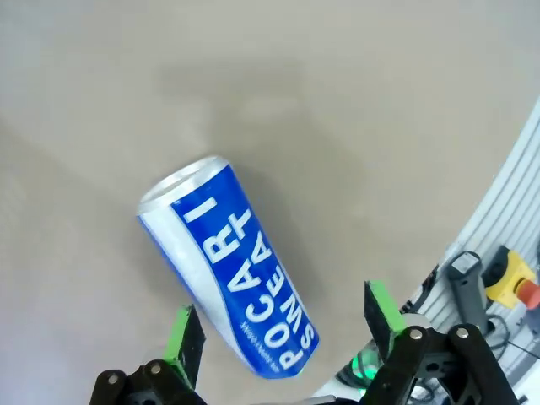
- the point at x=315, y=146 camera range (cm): 18.4
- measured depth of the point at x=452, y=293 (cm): 40.0
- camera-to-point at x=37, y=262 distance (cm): 18.1
